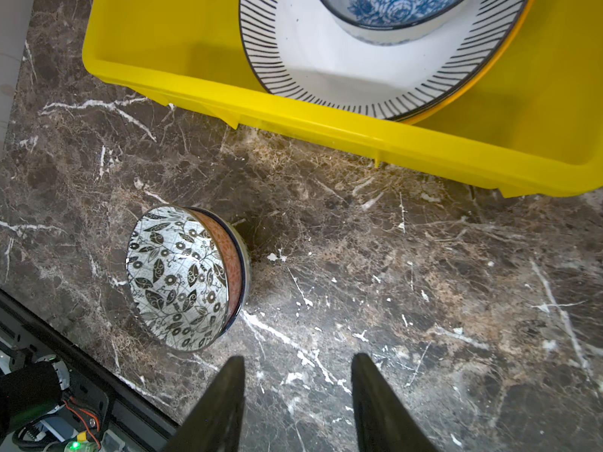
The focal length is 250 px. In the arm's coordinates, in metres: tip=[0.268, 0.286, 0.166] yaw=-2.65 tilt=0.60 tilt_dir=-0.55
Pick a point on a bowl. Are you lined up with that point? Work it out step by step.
Bowl: at (187, 258)
Spot straight below the gripper: (349, 287)
Offset right in the image ≈ -0.161 m
Offset up in the image ≈ 0.025 m
Image right, in the arm's axes = (cos(yaw), sin(yaw)) = (cos(-2.65), sin(-2.65)) = (-0.882, -0.472)
Image up, in the arm's axes = (-sin(yaw), cos(yaw)) = (0.472, -0.882)
Move = offset right · image right + offset up · image up = -0.161 · (-0.882, -0.472) + 0.025 · (0.472, -0.882) = (0.154, 0.054) m
Goal = tip + move = (0.268, 0.286) + (0.154, 0.054) = (0.422, 0.340) m
Length of the move = √(0.154² + 0.054²) = 0.163 m
Lined up (within 0.02 m)? 0.163 ≥ 0.02, so no
